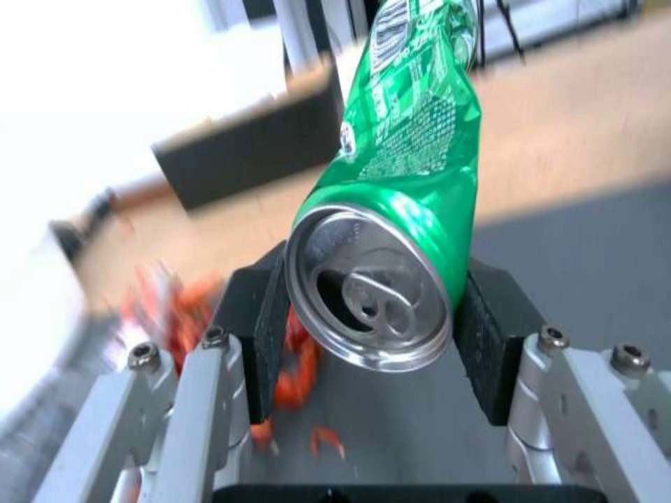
Depth of the spot at 509,91 from the viewer?
a. 137.1 inches b. 65.0 inches c. 14.6 inches d. 30.8 inches
c
Depth of the spot at 88,340 from the viewer?
a. 22.0 inches b. 12.6 inches
b
Depth of the spot at 45,84 from the viewer?
a. 19.1 inches b. 39.9 inches c. 9.2 inches
a
Depth of the spot at 302,26 from the viewer?
a. 80.6 inches b. 20.1 inches c. 40.2 inches d. 10.0 inches
c
Depth of the spot at 204,311 from the viewer?
a. 8.9 inches b. 14.3 inches
a
Depth of the spot at 94,328 from the viewer?
a. 13.1 inches b. 1.9 inches c. 6.9 inches d. 3.6 inches
a
